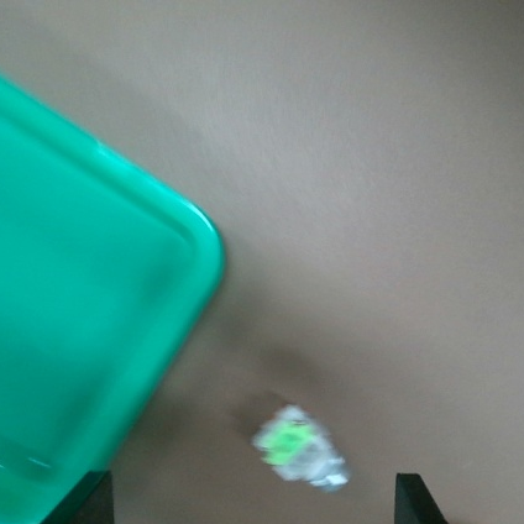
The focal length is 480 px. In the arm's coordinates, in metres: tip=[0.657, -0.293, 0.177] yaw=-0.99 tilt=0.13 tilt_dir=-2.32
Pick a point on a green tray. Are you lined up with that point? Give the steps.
Green tray: pixel (52, 274)
Where the gripper would land: (262, 333)
Error right in the image ≈ -0.144 m
Error up in the image ≈ 0.048 m
Image right, in the arm's axes = (cos(yaw), sin(yaw)) = (cos(-0.99), sin(-0.99)) = (0.549, -0.836)
Image up, in the arm's axes = (-sin(yaw), cos(yaw)) = (0.836, 0.549)
Move = error right × image right + error up × image up = -0.144 × (0.549, -0.836) + 0.048 × (0.836, 0.549) = (-0.039, 0.147) m
New position = tip + move = (0.657, -0.293) + (-0.039, 0.147) = (0.618, -0.146) m
Length of the move = √((-0.039)² + 0.147²) = 0.152 m
Lined up (within 0.02 m)? 0.152 ≥ 0.02, so no
